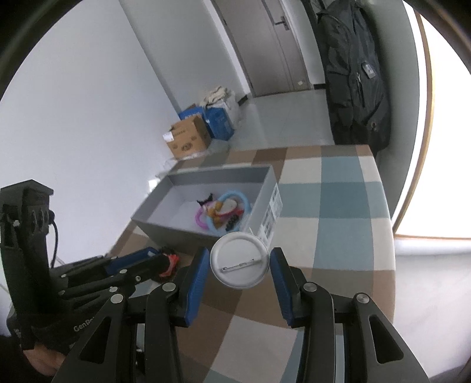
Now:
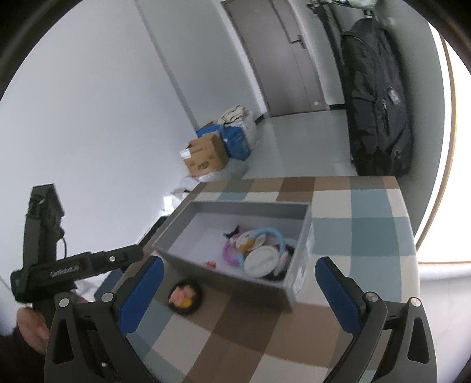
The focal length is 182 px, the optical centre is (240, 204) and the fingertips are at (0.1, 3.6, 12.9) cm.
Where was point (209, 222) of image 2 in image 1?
[185, 194]
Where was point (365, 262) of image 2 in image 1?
[334, 224]
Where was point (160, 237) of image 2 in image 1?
[138, 209]
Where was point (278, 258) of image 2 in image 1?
[242, 219]
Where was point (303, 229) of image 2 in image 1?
[262, 187]
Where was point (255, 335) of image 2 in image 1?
[224, 295]
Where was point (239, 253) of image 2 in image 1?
[209, 217]
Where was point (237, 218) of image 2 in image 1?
[208, 186]
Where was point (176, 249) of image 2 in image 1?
[153, 219]
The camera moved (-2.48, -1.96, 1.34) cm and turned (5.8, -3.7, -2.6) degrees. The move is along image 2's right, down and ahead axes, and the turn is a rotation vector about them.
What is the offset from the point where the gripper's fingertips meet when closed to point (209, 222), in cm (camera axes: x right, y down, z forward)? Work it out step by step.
Same point in image 1: (185, 194)
Lens distortion: too large to triangulate
Estimated depth ≈ 29.1 cm
Right of the camera = (x − centre x) × depth ÷ focal length = (209 − 240) × 29.1 ÷ 182 = -5.0 cm
Down from the camera = (y − centre y) × depth ÷ focal length = (222 − 204) × 29.1 ÷ 182 = 2.9 cm
Offset = (right, down, depth) − fingertips = (-5.0, 2.9, 29.1) − (0.1, 3.6, 12.9) = (-5.1, -0.7, 16.2) cm
Between the fingers? no
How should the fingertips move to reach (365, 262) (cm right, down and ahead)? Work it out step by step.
Same point in image 1: (334, 224)
Lens distortion: too large to triangulate
Estimated depth ≈ 16.1 cm
Right of the camera ≈ 14.0 cm
Down from the camera ≈ 6.5 cm
Offset = (right, down, depth) − fingertips = (14.0, 6.5, 16.1) − (0.1, 3.6, 12.9) = (13.9, 2.9, 3.2) cm
Between the fingers? no
